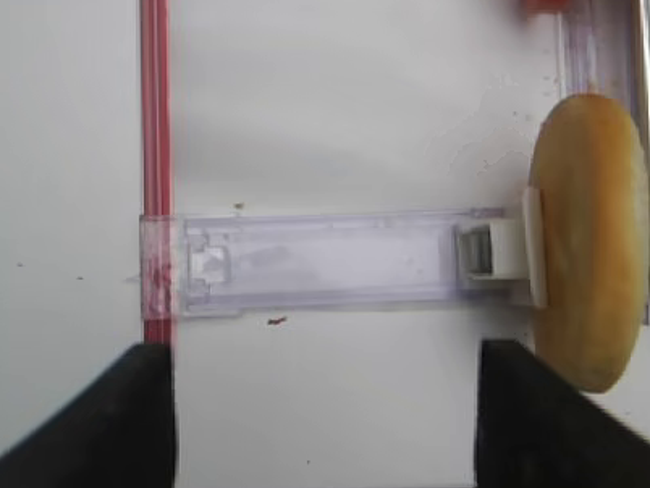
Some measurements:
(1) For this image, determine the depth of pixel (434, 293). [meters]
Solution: 0.306 meters
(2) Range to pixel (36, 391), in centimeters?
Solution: 29.6 centimeters
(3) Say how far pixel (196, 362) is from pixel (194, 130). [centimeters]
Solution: 8.9 centimeters
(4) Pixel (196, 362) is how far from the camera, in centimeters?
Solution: 30.0 centimeters
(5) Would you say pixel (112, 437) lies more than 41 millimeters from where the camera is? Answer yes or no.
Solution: yes
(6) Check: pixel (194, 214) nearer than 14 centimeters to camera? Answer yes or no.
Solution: no
